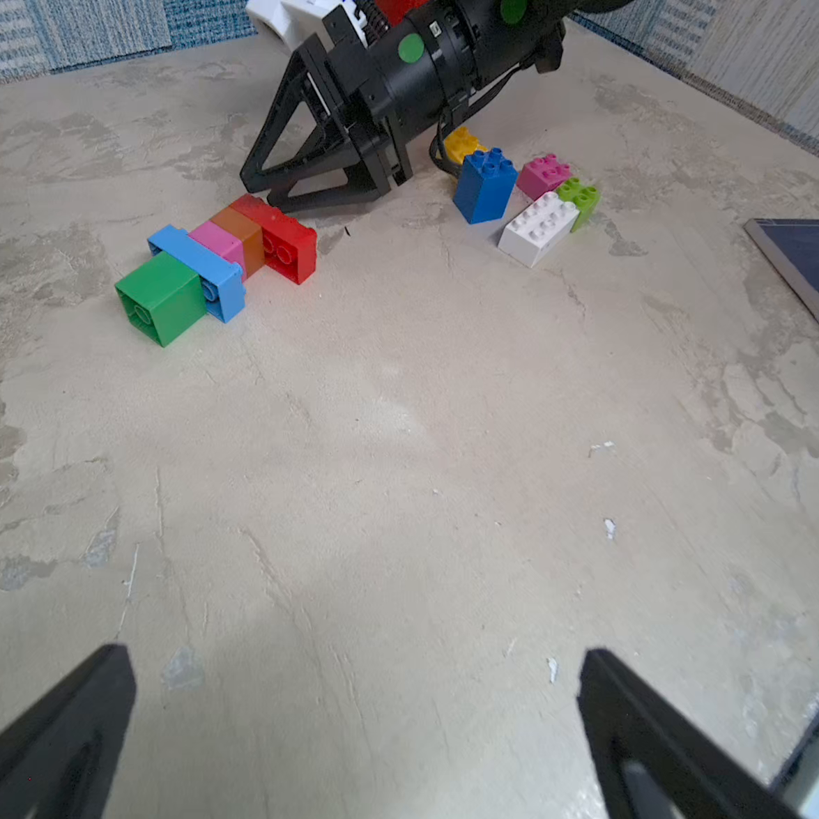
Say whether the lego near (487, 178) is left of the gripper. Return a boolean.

False

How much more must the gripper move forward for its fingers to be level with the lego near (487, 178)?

The along-axis distance from the fingertips to the lego near (487, 178) works out to 12.8 in.

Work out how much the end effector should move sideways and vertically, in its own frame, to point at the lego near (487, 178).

Aligning the claw with the lego near (487, 178) in the gripper's own frame takes 3.7 in right and 2.8 in up.

